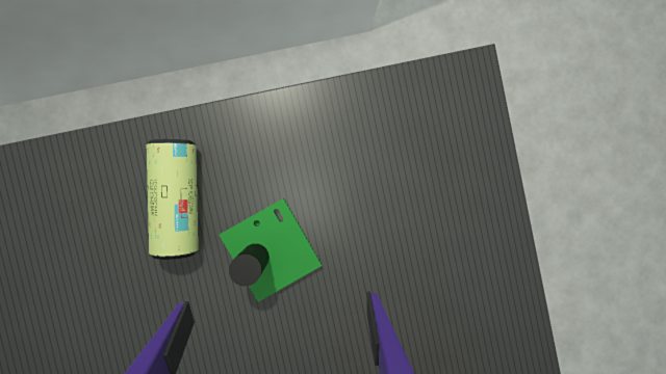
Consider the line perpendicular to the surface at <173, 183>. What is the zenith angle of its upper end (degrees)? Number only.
22
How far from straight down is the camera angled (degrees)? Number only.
3
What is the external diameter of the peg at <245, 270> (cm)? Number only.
3.4
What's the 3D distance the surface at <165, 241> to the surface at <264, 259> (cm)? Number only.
11.0
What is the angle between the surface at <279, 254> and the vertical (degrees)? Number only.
90
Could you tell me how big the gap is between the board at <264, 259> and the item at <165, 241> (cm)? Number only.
2.4
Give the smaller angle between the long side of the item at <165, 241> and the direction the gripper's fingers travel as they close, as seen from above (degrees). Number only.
88
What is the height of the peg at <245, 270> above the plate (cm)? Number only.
6.7
